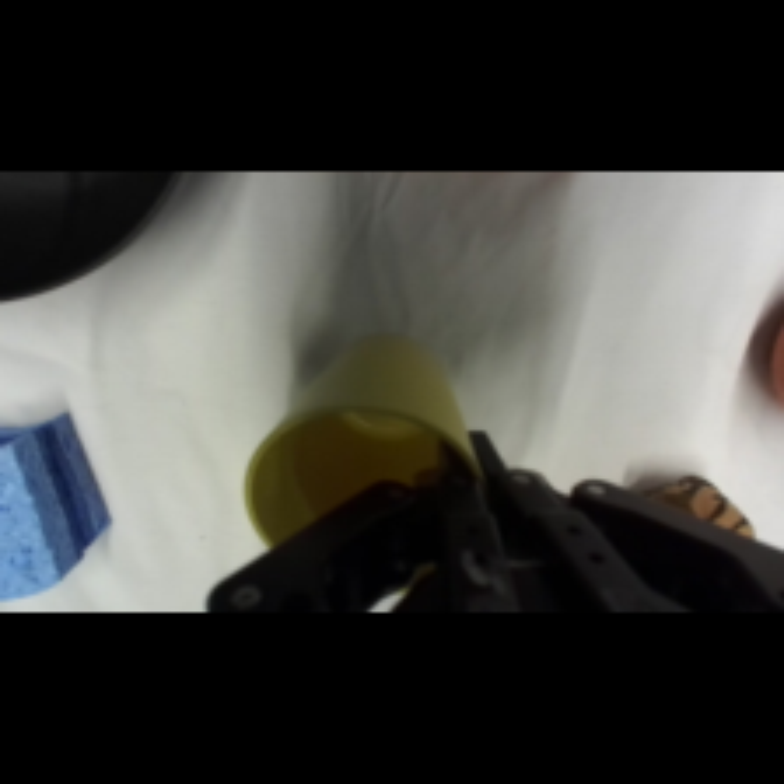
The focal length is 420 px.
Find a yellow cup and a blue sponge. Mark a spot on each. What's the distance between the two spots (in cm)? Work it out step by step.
Yellow cup: at (386, 411), depth ≈ 11.9 cm
Blue sponge: at (54, 509), depth ≈ 19.5 cm
Gap in the image plane ≈ 16.2 cm
Depth gap = 19.5 - 11.9 = 7.6 cm
Total distance = √(gap in the image plane² + depth gap²) = √(16.2² + 7.6²) = 17.9 cm
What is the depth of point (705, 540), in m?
0.09
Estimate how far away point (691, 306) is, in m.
0.23
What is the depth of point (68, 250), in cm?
15.9
